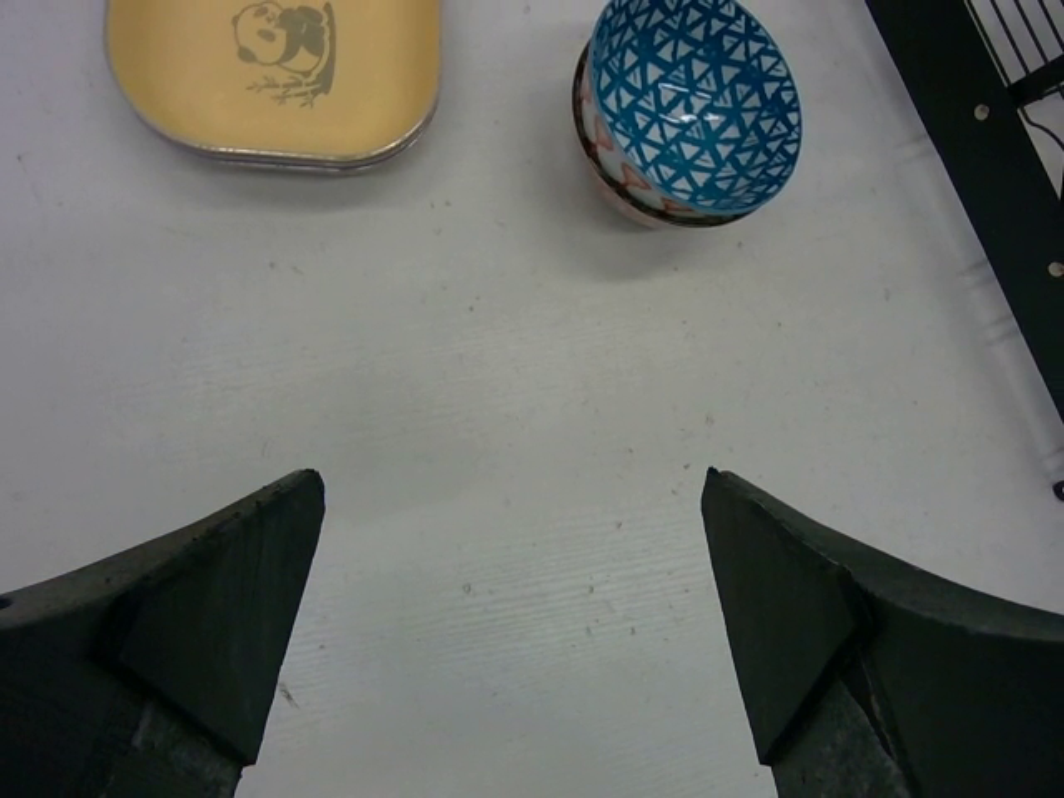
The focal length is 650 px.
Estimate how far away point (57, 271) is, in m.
0.30
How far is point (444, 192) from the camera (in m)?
0.35
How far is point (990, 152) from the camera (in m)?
0.35
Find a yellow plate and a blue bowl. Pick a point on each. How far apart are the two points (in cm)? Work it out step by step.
Yellow plate: at (320, 83), depth: about 32.5 cm
Blue bowl: at (692, 83), depth: about 34.7 cm
Difference across the image: about 19.4 cm
Depth difference = 34.7 - 32.5 = 2.2 cm
Distance = sqrt(difference across the image^2 + depth difference^2) = sqrt(19.4^2 + 2.2^2) = 19.5 cm
